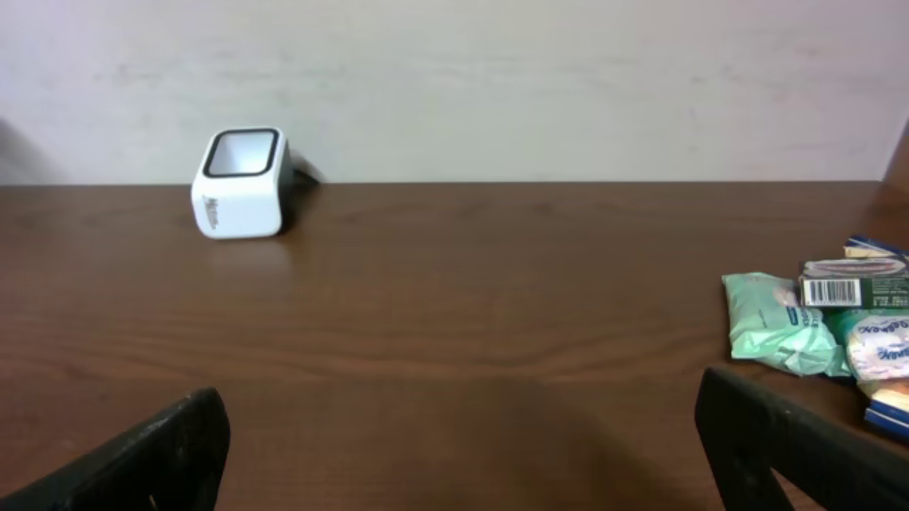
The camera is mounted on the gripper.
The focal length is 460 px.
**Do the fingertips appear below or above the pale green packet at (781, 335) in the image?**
below

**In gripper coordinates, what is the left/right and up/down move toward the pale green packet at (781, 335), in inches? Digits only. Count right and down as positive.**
+8.9, +4.4

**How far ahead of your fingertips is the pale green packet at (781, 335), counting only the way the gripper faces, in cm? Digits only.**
19.2

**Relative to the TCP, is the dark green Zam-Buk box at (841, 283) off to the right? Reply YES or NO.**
YES

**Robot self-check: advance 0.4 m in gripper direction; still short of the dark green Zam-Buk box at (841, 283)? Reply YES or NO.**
NO

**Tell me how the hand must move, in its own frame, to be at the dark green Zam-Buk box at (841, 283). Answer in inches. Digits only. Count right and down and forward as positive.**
+10.9, +3.3, +8.5

